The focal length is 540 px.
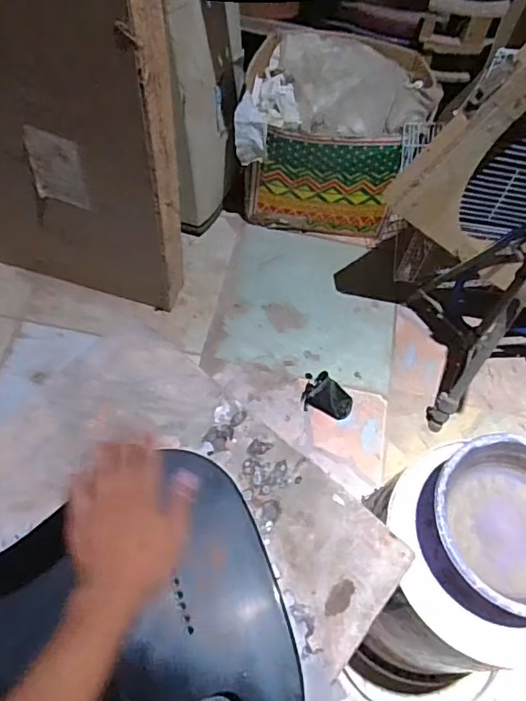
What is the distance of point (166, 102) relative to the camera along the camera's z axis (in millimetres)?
810

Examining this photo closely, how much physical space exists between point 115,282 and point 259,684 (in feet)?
2.904

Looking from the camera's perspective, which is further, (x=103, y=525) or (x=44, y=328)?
(x=44, y=328)

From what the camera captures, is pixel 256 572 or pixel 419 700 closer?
pixel 256 572

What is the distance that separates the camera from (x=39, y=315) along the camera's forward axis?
45.96 inches

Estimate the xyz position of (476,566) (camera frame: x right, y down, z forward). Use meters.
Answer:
(0.256, 0.260, 0.644)

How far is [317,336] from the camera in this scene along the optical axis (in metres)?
1.178

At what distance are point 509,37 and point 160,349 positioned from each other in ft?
3.259

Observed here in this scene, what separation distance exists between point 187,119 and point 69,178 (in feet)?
0.817

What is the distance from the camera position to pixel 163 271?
3.478 ft

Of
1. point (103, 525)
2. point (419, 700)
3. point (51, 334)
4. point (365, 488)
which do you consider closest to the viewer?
point (103, 525)

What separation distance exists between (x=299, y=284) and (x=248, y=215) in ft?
0.713

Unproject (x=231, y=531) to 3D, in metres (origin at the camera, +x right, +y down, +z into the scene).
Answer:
(-0.030, 0.172, 0.511)

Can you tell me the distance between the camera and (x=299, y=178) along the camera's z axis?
45.51 inches

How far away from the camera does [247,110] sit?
3.518ft

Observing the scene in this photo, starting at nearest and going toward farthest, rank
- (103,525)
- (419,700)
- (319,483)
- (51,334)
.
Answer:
(103,525) → (319,483) → (419,700) → (51,334)

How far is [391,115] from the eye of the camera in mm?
1127

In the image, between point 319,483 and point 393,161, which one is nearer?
point 319,483

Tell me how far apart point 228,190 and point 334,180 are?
26.6 centimetres

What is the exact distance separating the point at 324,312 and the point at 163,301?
359 mm

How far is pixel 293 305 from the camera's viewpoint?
1.215m

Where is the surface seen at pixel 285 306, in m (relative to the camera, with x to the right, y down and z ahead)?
(0.051, -0.100, 1.210)

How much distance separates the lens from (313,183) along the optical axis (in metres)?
1.165
